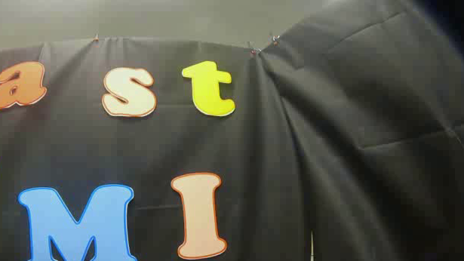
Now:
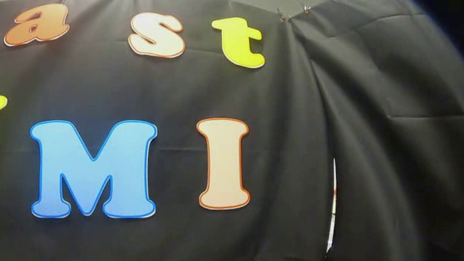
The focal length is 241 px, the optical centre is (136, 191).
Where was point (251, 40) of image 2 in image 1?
[221, 84]
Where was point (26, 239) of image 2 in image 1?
out of view
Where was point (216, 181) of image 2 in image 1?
[193, 233]
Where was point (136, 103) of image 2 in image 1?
[114, 165]
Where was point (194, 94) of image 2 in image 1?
[167, 151]
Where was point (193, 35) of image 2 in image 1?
[164, 87]
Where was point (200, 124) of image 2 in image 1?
[174, 182]
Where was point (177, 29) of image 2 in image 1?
[148, 83]
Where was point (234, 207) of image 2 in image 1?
[211, 256]
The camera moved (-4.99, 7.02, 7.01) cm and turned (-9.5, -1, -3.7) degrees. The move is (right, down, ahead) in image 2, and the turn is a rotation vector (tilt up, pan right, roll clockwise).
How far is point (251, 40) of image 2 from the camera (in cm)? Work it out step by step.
In image 1: (221, 84)
Lens distortion: too large to triangulate
Depth by eye: about 66.1 cm
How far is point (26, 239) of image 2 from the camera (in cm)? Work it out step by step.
In image 1: out of view, so can't triangulate
Depth by eye: about 63.3 cm
